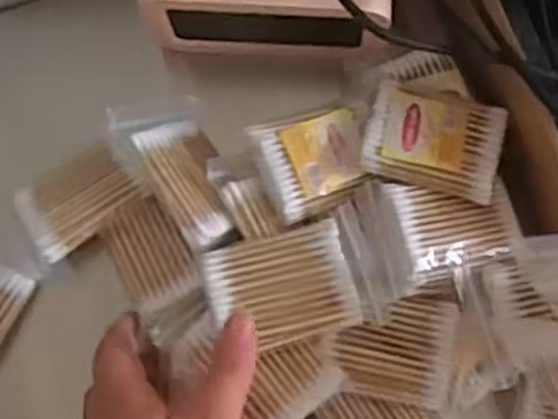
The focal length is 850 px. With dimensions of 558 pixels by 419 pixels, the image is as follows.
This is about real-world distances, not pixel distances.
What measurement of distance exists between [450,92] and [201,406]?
0.704ft

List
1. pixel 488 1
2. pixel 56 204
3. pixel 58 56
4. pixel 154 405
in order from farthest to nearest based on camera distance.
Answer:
pixel 58 56
pixel 56 204
pixel 488 1
pixel 154 405

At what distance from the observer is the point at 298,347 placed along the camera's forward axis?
1.444ft

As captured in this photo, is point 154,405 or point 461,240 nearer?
point 154,405

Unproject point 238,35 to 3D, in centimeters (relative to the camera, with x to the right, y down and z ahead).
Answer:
(-2.3, -10.2, 49.1)

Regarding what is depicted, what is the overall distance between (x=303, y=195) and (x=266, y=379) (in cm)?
9.7

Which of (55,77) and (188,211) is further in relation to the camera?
(55,77)

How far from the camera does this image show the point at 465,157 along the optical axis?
0.446m

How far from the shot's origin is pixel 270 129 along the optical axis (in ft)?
1.505

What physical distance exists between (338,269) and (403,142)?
3.02 inches

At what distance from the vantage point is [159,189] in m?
0.460

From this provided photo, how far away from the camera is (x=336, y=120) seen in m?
0.467

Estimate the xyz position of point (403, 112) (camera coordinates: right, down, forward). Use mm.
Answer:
(69, -53, 456)

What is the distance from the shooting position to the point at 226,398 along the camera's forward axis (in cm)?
37.8

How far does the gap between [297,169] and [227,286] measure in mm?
73

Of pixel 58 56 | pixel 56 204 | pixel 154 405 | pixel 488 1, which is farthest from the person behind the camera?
pixel 58 56

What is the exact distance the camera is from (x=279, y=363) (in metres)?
0.435

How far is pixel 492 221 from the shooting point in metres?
0.457

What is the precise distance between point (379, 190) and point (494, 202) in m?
0.065

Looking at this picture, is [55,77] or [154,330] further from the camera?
[55,77]

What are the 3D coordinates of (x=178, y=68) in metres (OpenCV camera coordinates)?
(-0.063, -0.091, 0.543)

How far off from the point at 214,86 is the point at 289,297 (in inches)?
6.79

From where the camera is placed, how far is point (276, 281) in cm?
43.7
